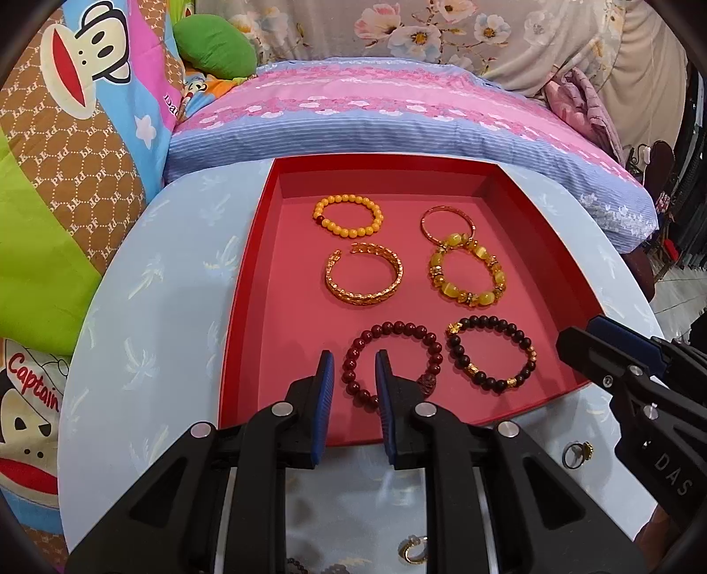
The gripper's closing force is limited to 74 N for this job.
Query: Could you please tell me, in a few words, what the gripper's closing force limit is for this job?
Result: It is 74 N.
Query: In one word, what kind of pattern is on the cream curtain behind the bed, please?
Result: Floral
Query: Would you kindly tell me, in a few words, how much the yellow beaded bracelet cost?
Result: Sorry, the photo can't show that.
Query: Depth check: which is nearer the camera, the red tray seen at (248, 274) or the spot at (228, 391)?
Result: the spot at (228, 391)
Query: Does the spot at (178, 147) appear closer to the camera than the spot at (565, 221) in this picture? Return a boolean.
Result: false
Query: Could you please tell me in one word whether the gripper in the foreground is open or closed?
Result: Open
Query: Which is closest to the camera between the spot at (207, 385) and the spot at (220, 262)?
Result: the spot at (207, 385)
